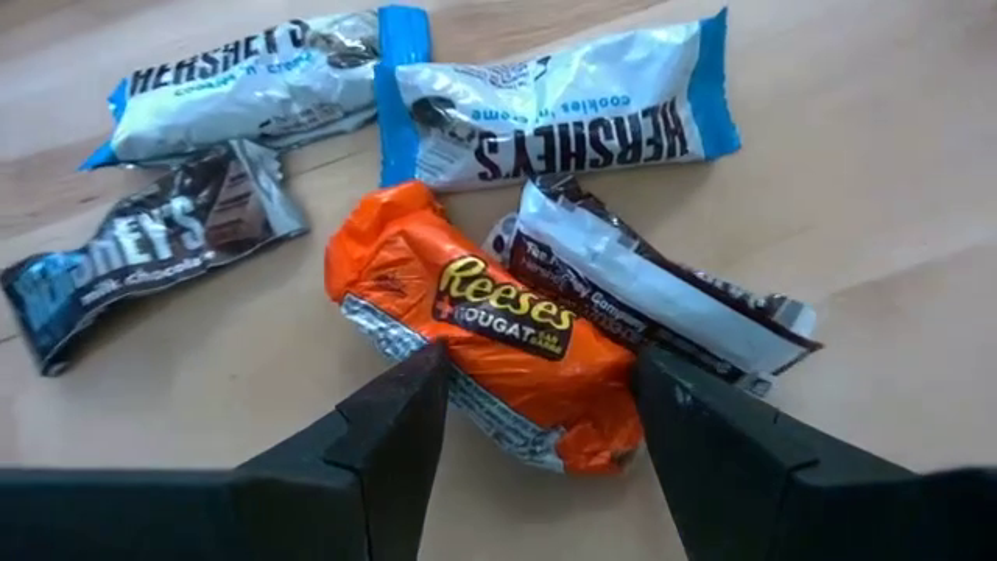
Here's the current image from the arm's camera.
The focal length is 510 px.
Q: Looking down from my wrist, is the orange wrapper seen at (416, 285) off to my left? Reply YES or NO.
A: YES
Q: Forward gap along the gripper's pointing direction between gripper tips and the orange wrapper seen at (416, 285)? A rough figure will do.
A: 10 mm
